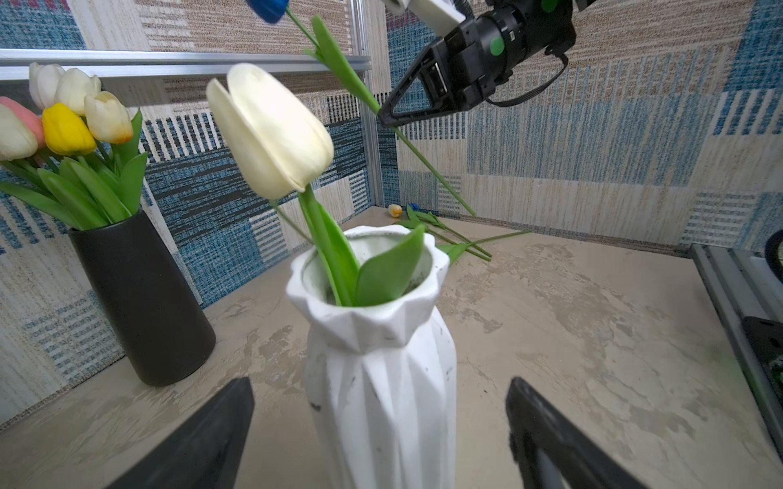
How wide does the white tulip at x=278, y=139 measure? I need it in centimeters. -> 2.9
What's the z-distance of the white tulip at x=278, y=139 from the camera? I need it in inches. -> 3.5
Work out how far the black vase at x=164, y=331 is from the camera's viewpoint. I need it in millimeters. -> 354
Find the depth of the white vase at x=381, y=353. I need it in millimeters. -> 109
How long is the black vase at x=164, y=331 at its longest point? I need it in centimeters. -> 21.0
